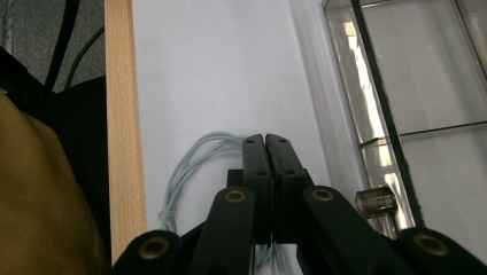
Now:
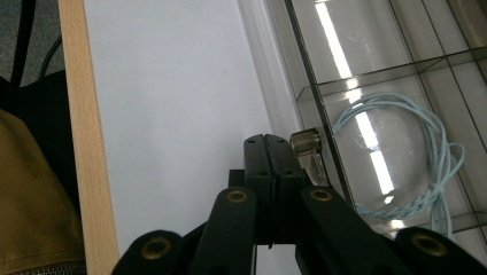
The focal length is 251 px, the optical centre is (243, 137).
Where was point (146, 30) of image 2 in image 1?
[196, 57]
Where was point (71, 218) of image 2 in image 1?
[94, 238]
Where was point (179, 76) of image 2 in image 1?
[230, 109]
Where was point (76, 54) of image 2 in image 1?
[118, 74]
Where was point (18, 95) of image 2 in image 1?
[52, 103]
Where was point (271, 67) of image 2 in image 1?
[331, 106]
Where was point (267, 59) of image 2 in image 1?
[326, 96]
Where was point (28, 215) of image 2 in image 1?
[53, 236]
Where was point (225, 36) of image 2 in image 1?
[281, 68]
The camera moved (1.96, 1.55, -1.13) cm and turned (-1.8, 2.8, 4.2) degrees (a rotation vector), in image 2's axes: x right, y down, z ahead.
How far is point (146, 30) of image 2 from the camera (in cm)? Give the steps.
Same point in image 1: (196, 57)
Lens distortion: small
With the camera's turn undone = (196, 57) rotated by (1.8, -2.8, -4.2) degrees = (176, 51)
Parallax in x = 176 - 146 = 30 px
Pixels from centre = 176 - 243 = -67 px
Depth = (focal length × move right - pixels from centre × move ahead) / parallax = (251 × 1.96 - (-67) × (-1.13)) / 30 = (491.96 - 75.71) / 30 = 416.25 / 30 = 13.9 cm
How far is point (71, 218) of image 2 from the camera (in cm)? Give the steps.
Same point in image 1: (94, 238)
Lens distortion: small
With the camera's turn undone = (94, 238) rotated by (1.8, -2.8, -4.2) degrees = (87, 243)
Parallax in y = 243 - 218 = 25 px
Pixels from centre = 243 - 137 = 106 px
Depth = (focal length × move down - pixels from centre × move ahead) / parallax = (251 × 1.55 - 106 × (-1.13)) / 25 = (389.05 - (-119.78)) / 25 = 508.83 / 25 = 20.4 cm
